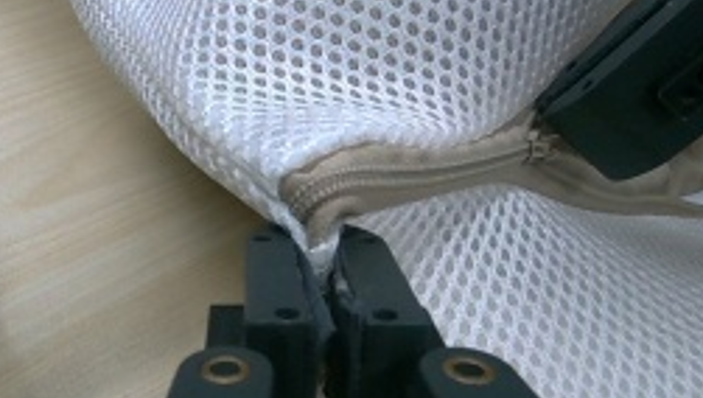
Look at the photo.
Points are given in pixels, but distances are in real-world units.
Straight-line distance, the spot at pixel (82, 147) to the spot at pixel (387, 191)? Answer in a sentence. Going straight from the spot at pixel (82, 147) to the spot at pixel (387, 191) covers 14.2cm.
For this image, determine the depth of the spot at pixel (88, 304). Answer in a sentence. From the look of it, the spot at pixel (88, 304) is 16.2cm from the camera.
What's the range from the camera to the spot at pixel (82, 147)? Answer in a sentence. From the lens, the spot at pixel (82, 147) is about 20.9cm away.
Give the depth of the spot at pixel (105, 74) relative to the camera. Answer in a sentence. The spot at pixel (105, 74) appears at a camera distance of 24.5cm.
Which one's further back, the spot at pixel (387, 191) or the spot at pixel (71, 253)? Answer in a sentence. Of the two, the spot at pixel (387, 191) and the spot at pixel (71, 253), the farther is the spot at pixel (71, 253).
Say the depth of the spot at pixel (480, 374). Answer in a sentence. The camera sees the spot at pixel (480, 374) at a depth of 7.1cm.
